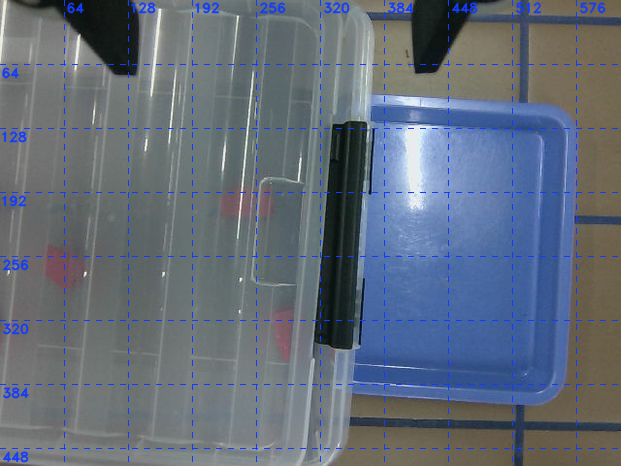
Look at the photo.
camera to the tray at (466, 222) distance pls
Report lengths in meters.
About 0.520 meters.
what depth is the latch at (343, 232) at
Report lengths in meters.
About 0.351 meters.
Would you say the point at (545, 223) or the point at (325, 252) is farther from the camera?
The point at (545, 223).
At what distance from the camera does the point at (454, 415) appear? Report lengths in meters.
About 0.520 meters.
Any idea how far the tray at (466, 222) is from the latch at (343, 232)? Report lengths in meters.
About 0.230 meters.
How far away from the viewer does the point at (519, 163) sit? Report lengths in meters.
About 0.520 meters.
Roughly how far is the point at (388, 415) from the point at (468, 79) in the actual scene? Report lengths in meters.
About 0.402 meters.
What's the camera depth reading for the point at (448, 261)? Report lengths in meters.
About 0.520 meters.
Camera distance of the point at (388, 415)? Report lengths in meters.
About 0.521 meters.
